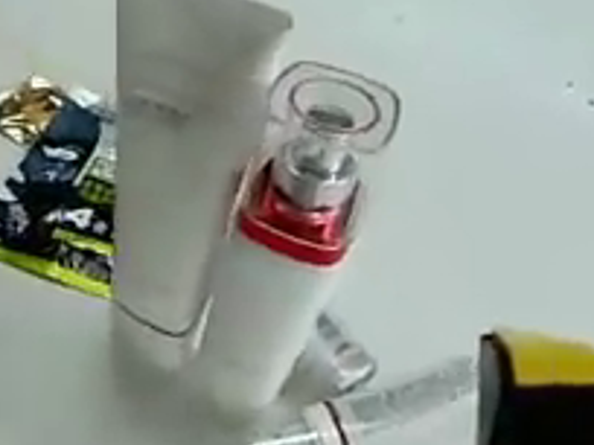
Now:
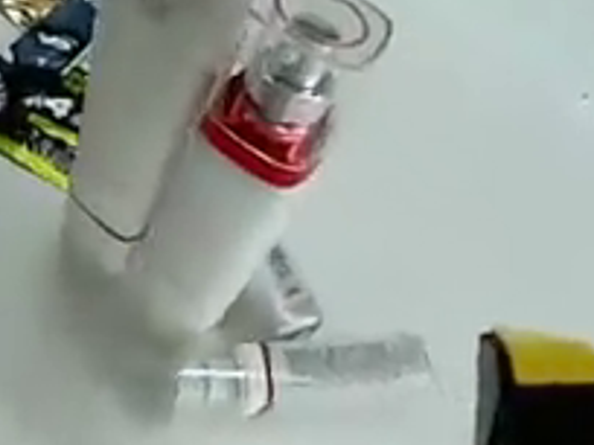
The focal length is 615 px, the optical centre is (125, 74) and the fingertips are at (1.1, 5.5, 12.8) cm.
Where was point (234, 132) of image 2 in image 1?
[269, 224]
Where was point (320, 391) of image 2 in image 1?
[386, 431]
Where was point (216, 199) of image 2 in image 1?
[262, 286]
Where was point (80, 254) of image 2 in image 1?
[134, 356]
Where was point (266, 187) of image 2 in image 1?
[307, 267]
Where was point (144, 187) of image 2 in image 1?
[188, 286]
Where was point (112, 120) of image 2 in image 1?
[146, 230]
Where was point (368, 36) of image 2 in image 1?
[380, 117]
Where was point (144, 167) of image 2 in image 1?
[185, 268]
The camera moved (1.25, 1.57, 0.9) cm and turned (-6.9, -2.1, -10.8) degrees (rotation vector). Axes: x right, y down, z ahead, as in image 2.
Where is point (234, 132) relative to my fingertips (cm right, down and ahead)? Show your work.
Same point in image 1: (269, 224)
Lens distortion: too large to triangulate
Depth ≈ 17.7 cm
Right of the camera = (x − centre x) × depth ÷ focal length = (234 − 125) × 17.7 ÷ 615 = 3.1 cm
Down from the camera = (y − centre y) × depth ÷ focal length = (132 − 74) × 17.7 ÷ 615 = 1.7 cm
Offset = (right, down, depth) − fingertips = (3.1, 1.7, 17.7) − (1.1, 5.5, 12.8) = (2.0, -3.8, 4.9) cm
Between the fingers? no
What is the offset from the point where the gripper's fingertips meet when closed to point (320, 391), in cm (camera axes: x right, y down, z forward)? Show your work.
Same point in image 1: (386, 431)
Lens distortion: too large to triangulate
Depth ≈ 23.8 cm
Right of the camera ≈ 8.7 cm
Down from the camera ≈ 14.2 cm
Offset = (right, down, depth) − fingertips = (8.7, 14.2, 23.8) − (1.1, 5.5, 12.8) = (7.6, 8.7, 11.0) cm
Between the fingers? no
